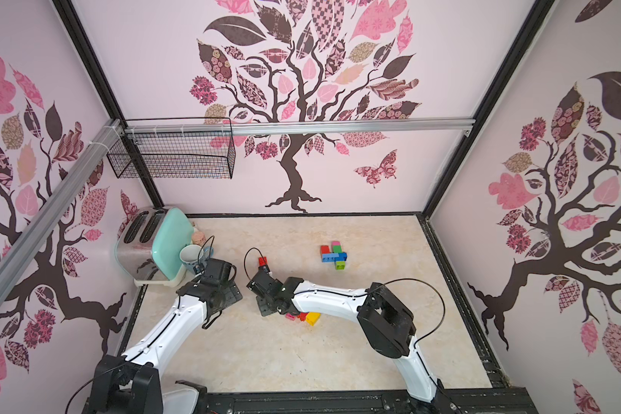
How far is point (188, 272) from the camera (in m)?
1.03
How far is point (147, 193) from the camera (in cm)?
111.9
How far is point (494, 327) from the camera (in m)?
0.90
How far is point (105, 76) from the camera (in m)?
0.82
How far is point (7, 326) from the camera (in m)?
0.56
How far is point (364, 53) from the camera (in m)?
0.79
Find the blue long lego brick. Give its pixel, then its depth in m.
(334, 257), 1.056 m
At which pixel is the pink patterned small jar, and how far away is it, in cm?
(198, 238), 101.1 cm
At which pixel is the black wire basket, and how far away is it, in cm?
(204, 148), 96.0 cm
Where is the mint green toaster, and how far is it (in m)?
(149, 244), 0.897 m
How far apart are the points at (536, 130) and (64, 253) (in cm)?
128.4
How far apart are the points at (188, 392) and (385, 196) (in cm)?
104.4
